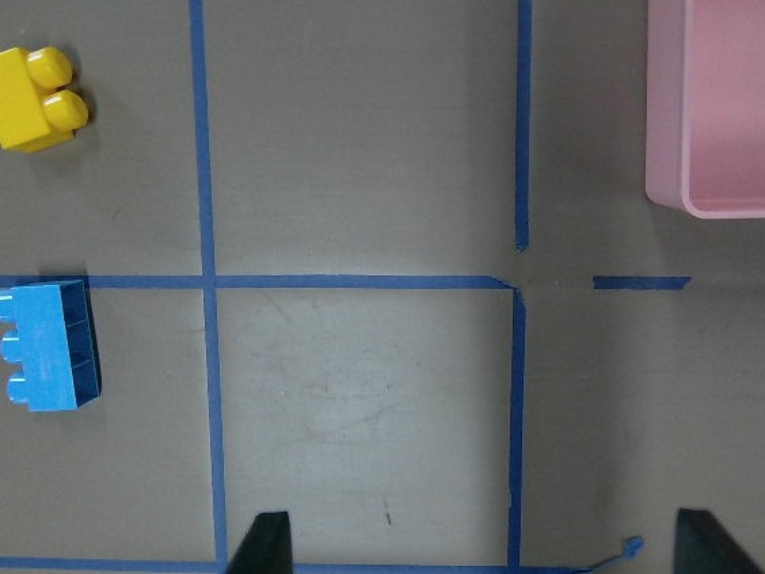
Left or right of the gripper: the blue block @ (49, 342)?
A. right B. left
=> B. left
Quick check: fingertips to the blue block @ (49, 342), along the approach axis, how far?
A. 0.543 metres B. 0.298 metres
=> B. 0.298 metres
